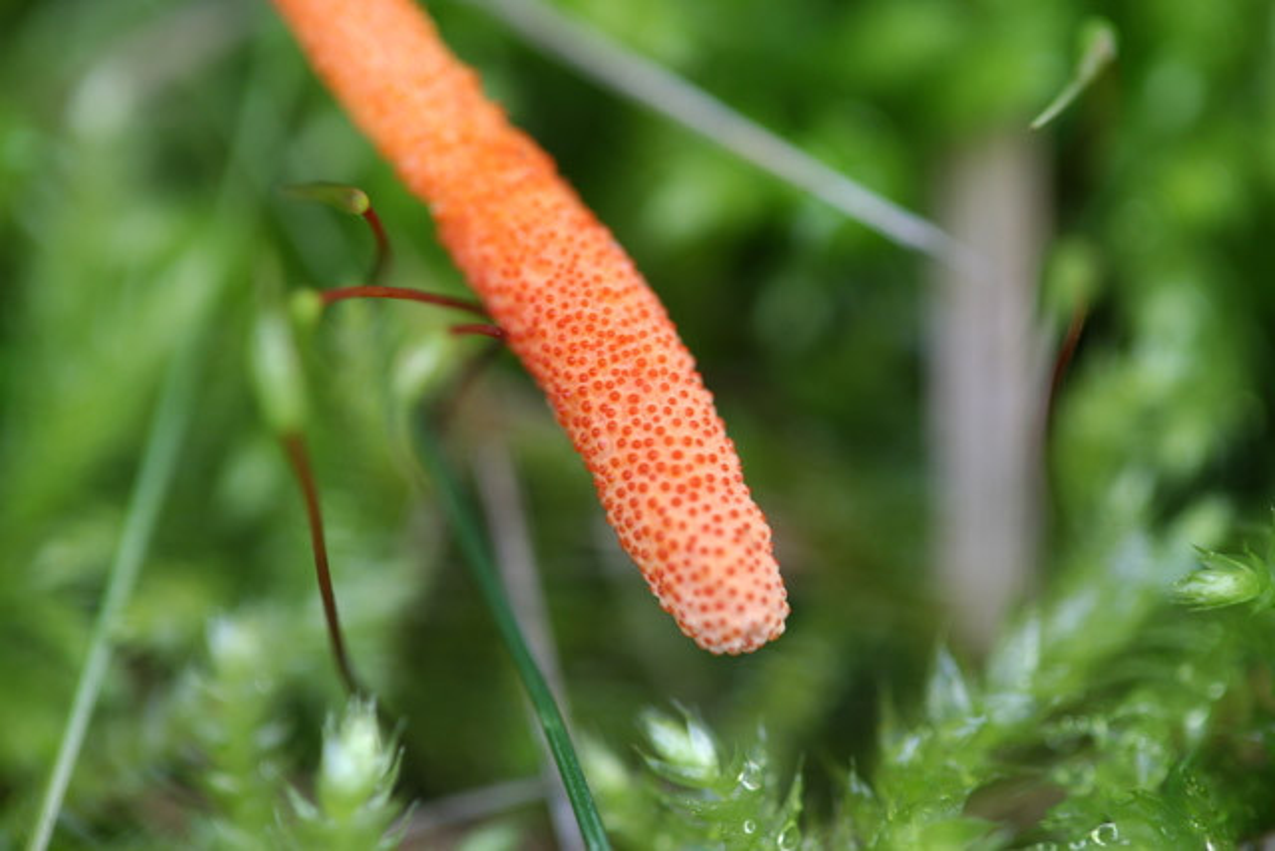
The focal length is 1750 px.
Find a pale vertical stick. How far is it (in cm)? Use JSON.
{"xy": [991, 381], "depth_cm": 7.3}
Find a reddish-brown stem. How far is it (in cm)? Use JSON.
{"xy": [319, 553], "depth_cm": 5.4}
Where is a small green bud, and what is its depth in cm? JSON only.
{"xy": [353, 762], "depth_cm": 4.9}
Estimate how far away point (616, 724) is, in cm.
6.7
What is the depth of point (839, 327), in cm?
7.9
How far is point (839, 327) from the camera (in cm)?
7.9
